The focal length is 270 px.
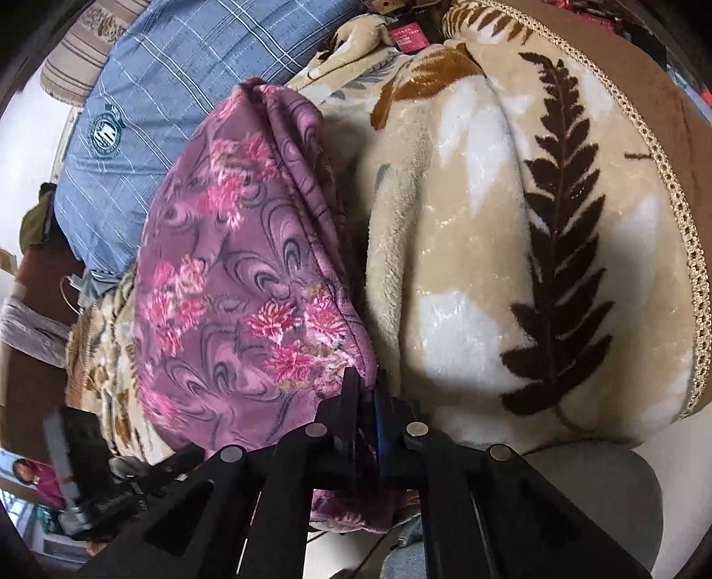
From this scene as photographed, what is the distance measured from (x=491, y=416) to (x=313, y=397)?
3.17 inches

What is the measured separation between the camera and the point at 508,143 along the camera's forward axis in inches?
4.09

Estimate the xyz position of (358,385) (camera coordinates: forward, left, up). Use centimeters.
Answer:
(10.6, 0.1, -3.2)

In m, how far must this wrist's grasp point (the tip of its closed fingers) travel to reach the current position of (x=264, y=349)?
0.051

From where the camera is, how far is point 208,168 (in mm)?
132

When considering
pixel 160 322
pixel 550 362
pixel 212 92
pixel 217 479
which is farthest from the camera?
pixel 212 92

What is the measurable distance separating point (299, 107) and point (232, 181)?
0.202 feet

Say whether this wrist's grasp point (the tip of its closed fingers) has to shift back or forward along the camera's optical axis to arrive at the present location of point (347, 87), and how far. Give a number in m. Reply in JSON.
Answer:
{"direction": "forward", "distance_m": 0.077}

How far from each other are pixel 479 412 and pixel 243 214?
0.474 ft

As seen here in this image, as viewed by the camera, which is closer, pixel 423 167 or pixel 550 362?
pixel 550 362

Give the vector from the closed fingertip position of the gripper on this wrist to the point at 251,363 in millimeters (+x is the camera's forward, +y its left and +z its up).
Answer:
(4, 58, 5)

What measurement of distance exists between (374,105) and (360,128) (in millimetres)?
29

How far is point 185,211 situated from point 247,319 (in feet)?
0.281

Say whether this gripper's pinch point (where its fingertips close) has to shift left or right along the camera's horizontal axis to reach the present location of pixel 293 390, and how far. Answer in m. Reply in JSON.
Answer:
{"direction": "left", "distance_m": 0.034}

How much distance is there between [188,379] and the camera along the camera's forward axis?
0.146 m

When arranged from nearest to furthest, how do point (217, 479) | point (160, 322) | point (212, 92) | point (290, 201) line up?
point (217, 479) < point (290, 201) < point (160, 322) < point (212, 92)

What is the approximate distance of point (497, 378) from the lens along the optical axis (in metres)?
0.100

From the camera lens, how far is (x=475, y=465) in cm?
6.5

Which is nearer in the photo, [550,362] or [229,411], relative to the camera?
[550,362]

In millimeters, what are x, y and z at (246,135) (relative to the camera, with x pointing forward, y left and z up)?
(120, 63, 93)

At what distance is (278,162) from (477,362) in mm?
132

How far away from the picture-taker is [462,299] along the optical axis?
0.363 ft

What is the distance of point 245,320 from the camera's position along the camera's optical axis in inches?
5.20

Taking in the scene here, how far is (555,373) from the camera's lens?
0.287ft

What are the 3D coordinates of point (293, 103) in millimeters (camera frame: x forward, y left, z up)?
(130, 41, 122)

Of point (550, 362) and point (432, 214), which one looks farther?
point (432, 214)

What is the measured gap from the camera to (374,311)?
0.407ft
